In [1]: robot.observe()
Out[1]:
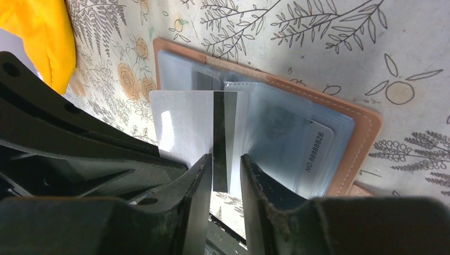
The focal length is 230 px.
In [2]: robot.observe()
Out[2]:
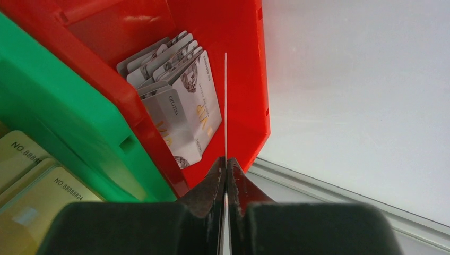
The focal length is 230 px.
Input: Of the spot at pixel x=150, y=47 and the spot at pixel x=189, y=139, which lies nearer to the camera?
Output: The spot at pixel x=150, y=47.
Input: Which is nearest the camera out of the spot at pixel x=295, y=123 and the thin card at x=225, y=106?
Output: The thin card at x=225, y=106.
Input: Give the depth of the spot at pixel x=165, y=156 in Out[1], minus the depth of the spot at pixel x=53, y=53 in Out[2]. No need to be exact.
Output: 7 cm.
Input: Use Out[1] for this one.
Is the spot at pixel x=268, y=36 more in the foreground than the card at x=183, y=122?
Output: Yes.
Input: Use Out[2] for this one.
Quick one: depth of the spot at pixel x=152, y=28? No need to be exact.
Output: 17 cm.
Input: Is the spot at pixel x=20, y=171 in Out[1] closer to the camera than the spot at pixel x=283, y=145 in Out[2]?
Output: Yes.
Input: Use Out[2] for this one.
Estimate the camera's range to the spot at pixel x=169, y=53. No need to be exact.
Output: 18 cm.
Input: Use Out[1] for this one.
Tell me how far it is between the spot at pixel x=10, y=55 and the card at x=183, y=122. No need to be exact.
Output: 10 cm.
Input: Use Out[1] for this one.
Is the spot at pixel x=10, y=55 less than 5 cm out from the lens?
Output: No.
